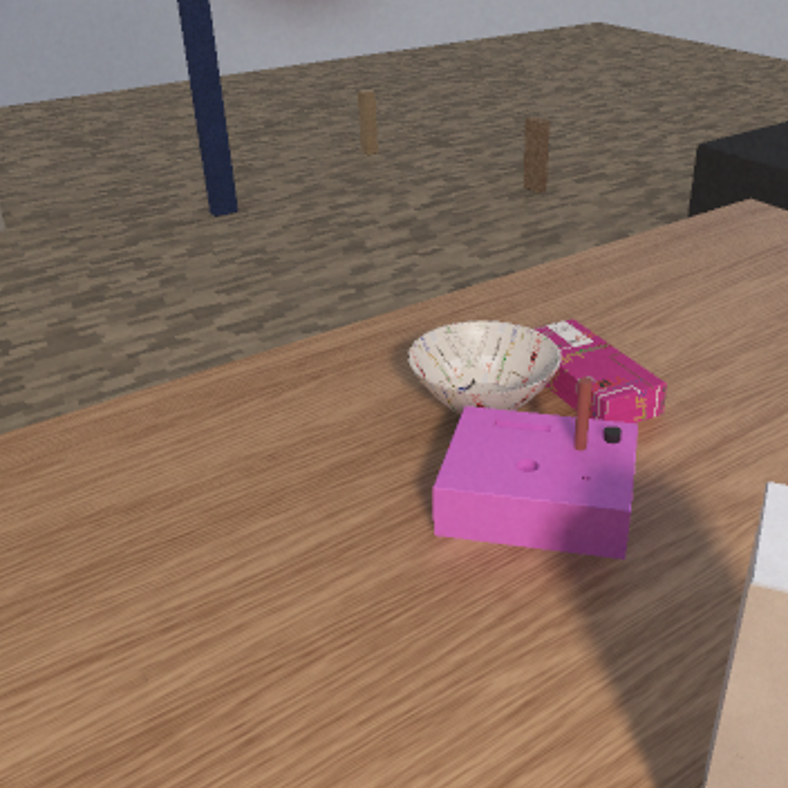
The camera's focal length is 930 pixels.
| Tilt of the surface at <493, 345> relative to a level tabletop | 54° |
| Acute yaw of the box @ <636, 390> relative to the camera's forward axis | 23° |
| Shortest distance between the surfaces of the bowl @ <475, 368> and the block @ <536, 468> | 0.7 cm |
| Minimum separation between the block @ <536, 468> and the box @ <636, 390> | 3.9 cm |
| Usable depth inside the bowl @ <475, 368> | 3.8 cm |
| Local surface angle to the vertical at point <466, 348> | 36° |
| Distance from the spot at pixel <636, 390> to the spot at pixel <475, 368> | 12.7 cm |
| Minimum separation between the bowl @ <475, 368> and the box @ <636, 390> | 0.9 cm |
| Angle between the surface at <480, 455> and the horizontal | 0° |
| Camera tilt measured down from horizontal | 30° |
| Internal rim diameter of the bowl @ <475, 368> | 10.7 cm |
